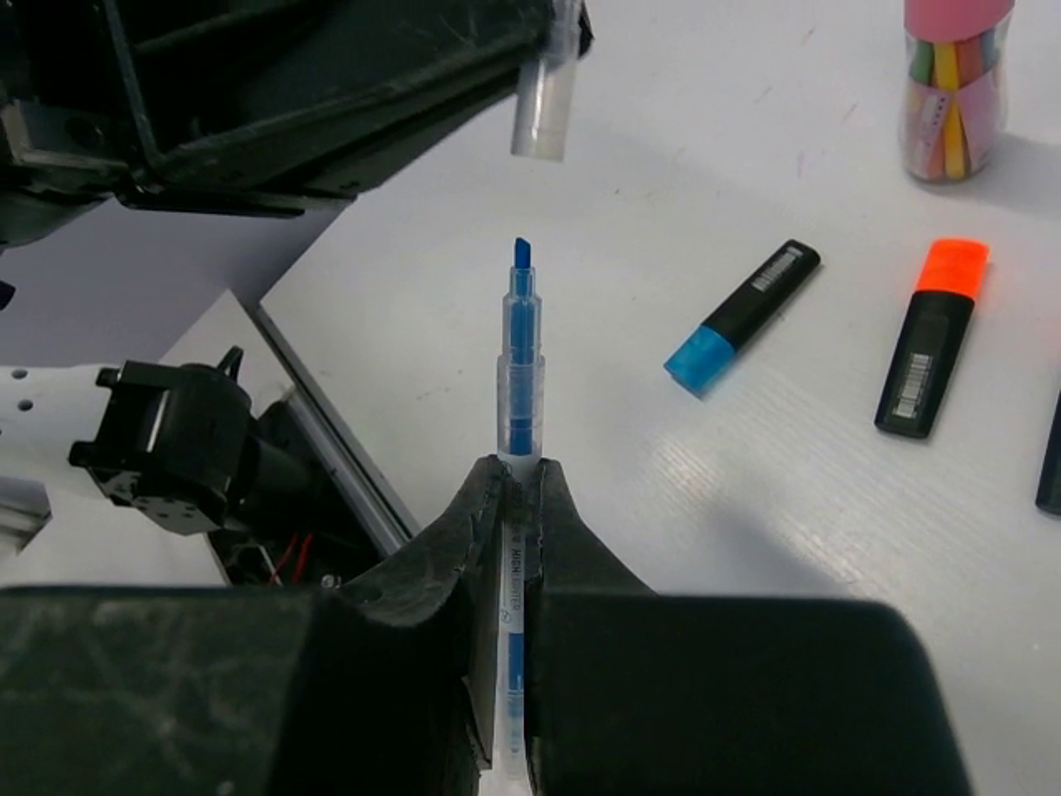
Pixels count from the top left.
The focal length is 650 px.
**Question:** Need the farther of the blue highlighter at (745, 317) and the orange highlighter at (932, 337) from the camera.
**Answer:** The blue highlighter.

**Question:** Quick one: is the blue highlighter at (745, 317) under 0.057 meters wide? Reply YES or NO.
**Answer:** YES.

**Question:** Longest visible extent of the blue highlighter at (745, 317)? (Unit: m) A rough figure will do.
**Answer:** 0.11 meters.

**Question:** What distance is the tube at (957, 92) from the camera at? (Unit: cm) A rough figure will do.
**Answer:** 31 centimeters.

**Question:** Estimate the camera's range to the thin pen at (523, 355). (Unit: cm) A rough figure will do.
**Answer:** 13 centimeters.

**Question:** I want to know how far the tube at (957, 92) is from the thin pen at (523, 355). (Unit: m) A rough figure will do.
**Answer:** 0.30 meters.

